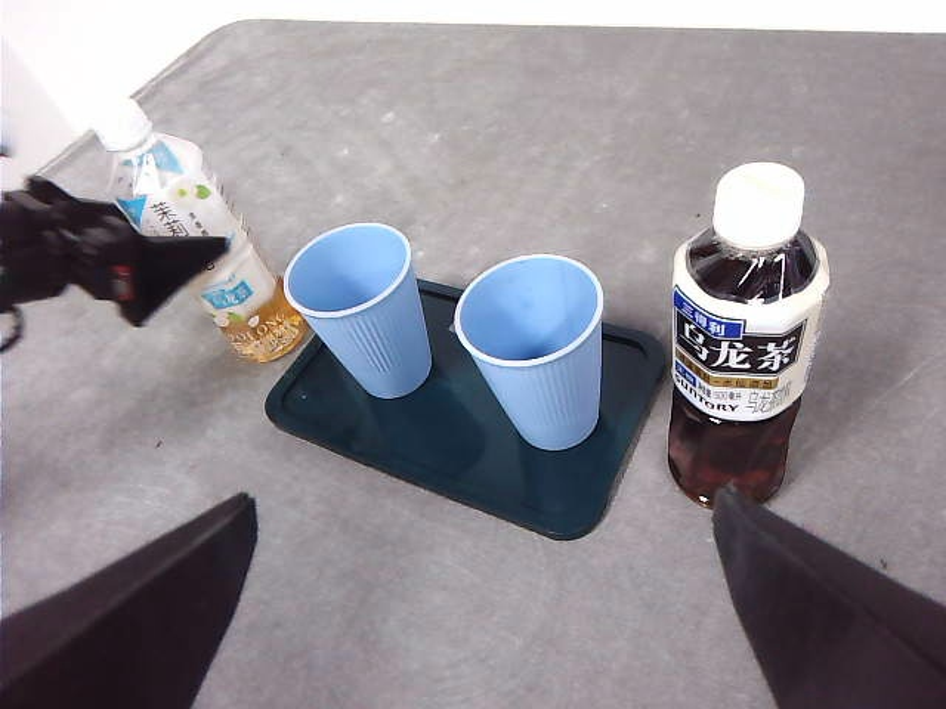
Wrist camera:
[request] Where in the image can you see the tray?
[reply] column 445, row 445
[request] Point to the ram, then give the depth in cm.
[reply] I don't see any ram in this image.
